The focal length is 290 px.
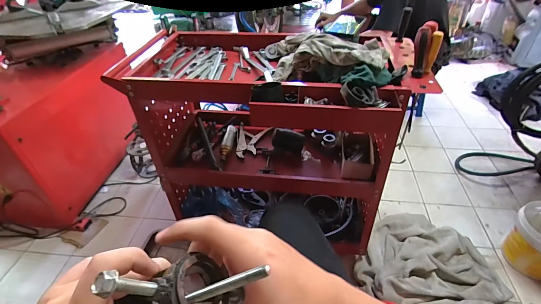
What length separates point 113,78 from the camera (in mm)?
694

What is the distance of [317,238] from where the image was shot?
57.0 centimetres

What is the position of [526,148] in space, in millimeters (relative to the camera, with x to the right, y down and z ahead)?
(1014, -12, 1169)

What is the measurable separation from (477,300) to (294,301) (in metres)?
0.93

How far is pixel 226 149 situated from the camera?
0.97 metres

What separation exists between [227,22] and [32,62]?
1.74 metres

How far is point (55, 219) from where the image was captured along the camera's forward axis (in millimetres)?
1146

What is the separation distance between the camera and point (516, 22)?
1.62 m

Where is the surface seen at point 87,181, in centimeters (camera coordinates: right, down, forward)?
(-77.2, 12.5, 124.1)

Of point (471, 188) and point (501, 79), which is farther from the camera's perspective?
point (501, 79)

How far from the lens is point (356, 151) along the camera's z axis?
2.961 ft

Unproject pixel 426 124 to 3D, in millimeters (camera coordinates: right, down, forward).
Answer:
(815, -143, 1542)

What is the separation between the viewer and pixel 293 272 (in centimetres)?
22.0

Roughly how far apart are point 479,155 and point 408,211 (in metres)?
0.47

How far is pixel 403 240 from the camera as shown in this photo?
3.453ft

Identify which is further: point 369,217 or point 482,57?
point 482,57

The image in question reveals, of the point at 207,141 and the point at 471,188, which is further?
the point at 471,188

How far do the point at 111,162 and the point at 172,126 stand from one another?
0.59 meters

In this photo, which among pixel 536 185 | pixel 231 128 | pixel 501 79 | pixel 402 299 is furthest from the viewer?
pixel 501 79

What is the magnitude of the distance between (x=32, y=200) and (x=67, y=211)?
0.12 meters

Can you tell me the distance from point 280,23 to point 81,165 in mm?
1188

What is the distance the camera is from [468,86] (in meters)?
1.71

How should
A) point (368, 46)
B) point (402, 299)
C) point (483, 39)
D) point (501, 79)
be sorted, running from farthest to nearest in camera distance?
1. point (483, 39)
2. point (501, 79)
3. point (402, 299)
4. point (368, 46)
